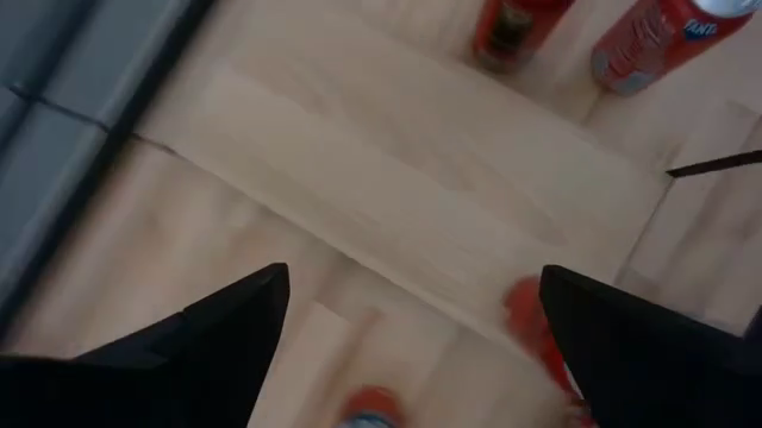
If the image were mirrored left-to-right, which side would the canned beverage @ column 664, row 30 be on relative to the red cola can @ column 517, row 21, left or right?
=> Left.
After a left-right flip of the image, is the canned beverage @ column 664, row 30 to the right or left of the red cola can @ column 517, row 21?
=> Left.
